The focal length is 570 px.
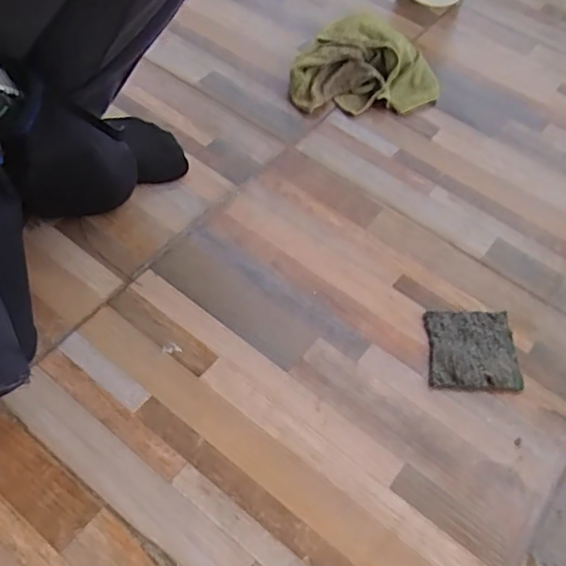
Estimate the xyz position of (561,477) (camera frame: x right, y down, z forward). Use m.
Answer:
(0.227, 0.159, 0.466)

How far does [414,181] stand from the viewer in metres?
0.640

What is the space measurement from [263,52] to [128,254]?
0.364m

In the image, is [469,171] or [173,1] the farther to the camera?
[469,171]

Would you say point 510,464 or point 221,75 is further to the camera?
point 221,75

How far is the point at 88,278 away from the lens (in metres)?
0.540

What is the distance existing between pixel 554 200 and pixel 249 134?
1.142 ft

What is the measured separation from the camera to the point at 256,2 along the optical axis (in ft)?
2.698

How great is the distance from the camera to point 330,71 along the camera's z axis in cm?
70.3

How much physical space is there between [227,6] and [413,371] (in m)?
0.583

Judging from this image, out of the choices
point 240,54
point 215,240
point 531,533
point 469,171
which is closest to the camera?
point 531,533

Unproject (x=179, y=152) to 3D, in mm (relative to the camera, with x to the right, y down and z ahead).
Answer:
(-113, -142, 623)

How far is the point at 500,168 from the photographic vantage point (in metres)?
0.664

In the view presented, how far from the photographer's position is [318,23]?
0.816 meters

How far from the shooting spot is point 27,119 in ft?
1.321

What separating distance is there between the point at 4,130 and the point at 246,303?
0.246 m

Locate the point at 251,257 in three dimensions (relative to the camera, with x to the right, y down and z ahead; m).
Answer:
(-0.031, -0.025, 0.564)

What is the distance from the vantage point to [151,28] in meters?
0.476

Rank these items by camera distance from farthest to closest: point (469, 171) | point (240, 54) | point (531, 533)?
point (240, 54)
point (469, 171)
point (531, 533)

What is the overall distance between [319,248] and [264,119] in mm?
198

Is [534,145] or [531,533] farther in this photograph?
[534,145]

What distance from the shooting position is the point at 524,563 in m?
0.426

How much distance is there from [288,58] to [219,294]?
0.382 metres
